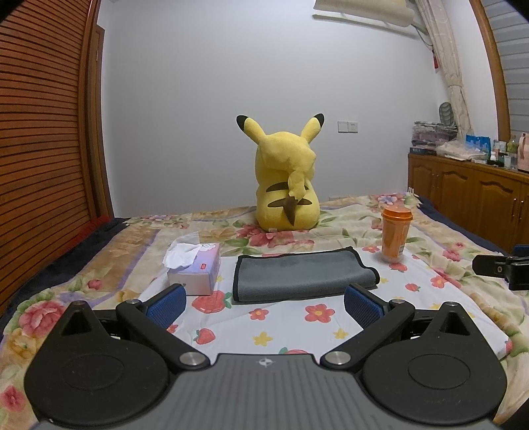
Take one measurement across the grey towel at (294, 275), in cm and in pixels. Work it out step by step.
True span ~ 30.3 cm
Edge pixels: (233, 281), (376, 269)
Span in pixels = sqrt((376 - 233)**2 + (281 - 269)**2) = 144 px
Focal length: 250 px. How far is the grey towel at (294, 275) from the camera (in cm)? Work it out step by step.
Distance from the camera = focal length * true span / span in pixels = 250 * 30.3 / 144 = 52.6 cm
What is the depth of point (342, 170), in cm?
186.1
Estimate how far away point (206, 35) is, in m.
1.411
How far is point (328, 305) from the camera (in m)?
0.433
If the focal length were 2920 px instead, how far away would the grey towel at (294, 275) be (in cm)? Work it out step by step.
Distance from the camera = focal length * true span / span in pixels = 2920 * 30.3 / 144 = 614.4 cm
